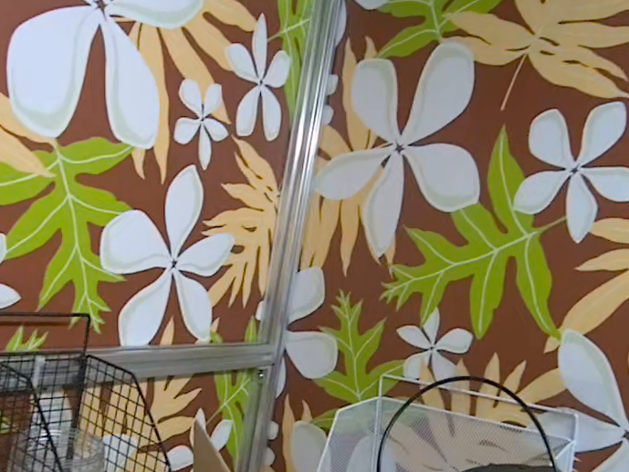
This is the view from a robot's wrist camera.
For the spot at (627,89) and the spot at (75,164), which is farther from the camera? the spot at (627,89)
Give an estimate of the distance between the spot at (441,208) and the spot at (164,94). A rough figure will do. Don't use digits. thirty-six centimetres
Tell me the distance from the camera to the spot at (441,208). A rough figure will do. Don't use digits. eighty-one centimetres
